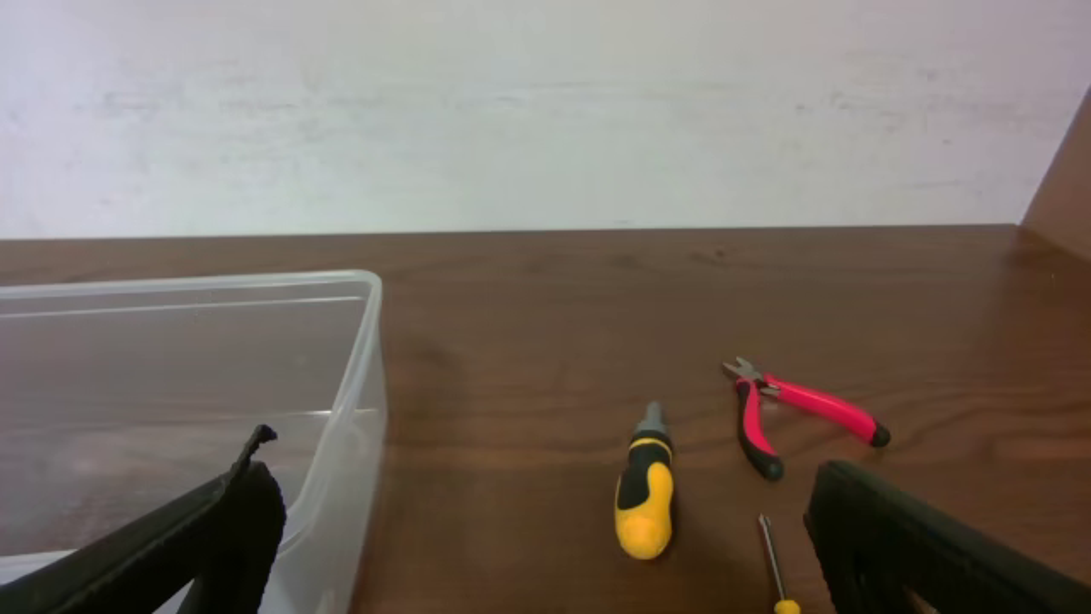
Determine the physical width of the yellow-handled screwdriver at (645, 483). Use millimeters.
26 mm
